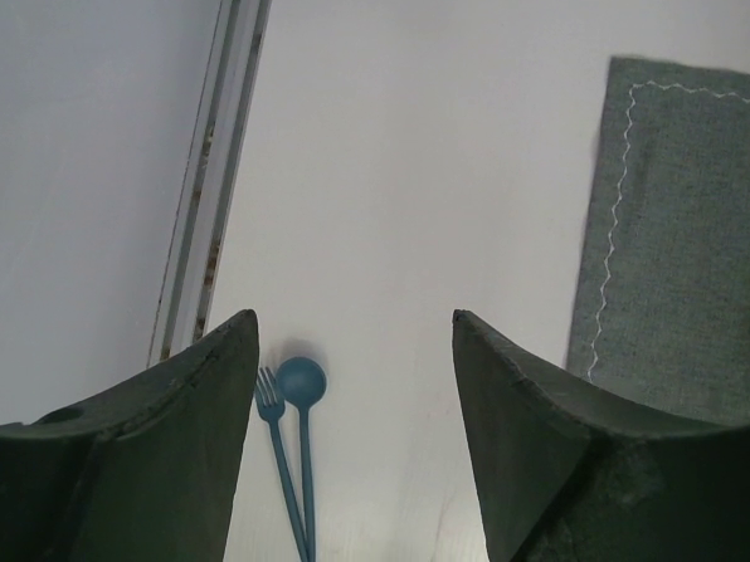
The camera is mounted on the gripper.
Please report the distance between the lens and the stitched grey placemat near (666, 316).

39.8 centimeters

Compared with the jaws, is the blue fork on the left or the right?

left

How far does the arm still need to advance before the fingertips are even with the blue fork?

9.4 centimeters

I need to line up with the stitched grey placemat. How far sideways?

25.3 centimeters to the right

